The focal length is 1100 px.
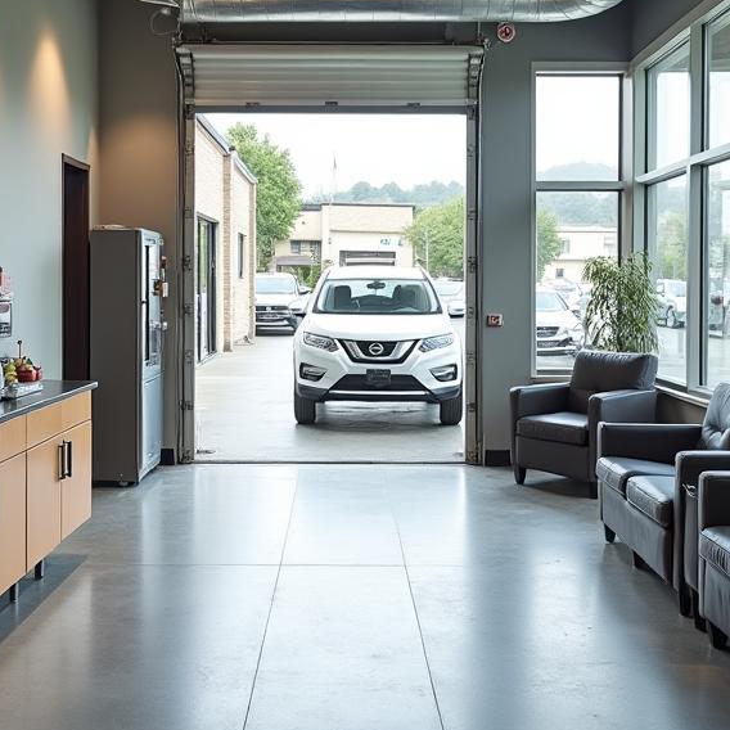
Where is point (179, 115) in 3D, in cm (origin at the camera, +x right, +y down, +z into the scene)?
(-144, -194, 843)

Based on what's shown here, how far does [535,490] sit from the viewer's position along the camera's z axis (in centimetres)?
774

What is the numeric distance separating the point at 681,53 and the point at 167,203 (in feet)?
12.9

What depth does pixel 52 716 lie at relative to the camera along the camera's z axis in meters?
3.63

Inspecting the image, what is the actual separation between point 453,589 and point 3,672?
2058 millimetres

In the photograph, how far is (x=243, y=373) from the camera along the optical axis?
1567 cm

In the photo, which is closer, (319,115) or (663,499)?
(663,499)

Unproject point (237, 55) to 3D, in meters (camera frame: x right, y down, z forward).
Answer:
(-0.99, -2.39, 8.37)

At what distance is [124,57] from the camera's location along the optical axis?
835 cm

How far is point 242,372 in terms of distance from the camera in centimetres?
1587

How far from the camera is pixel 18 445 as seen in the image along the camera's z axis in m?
4.61

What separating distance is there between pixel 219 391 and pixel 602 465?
7798mm

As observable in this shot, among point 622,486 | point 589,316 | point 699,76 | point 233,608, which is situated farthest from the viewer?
point 589,316

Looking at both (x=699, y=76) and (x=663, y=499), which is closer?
(x=663, y=499)

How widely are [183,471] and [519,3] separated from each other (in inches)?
164

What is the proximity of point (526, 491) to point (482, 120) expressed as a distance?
2.92 meters

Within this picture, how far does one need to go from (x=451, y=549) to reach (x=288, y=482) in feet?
6.75

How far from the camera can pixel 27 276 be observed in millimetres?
6498

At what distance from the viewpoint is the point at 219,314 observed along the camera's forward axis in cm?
1998

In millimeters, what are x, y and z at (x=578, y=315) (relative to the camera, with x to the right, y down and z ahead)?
(1685, -396, 8782)

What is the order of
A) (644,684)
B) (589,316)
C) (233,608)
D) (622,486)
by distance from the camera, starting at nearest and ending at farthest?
1. (644,684)
2. (233,608)
3. (622,486)
4. (589,316)

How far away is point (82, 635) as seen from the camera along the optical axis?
4458 millimetres

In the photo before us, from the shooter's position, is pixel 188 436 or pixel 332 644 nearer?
pixel 332 644
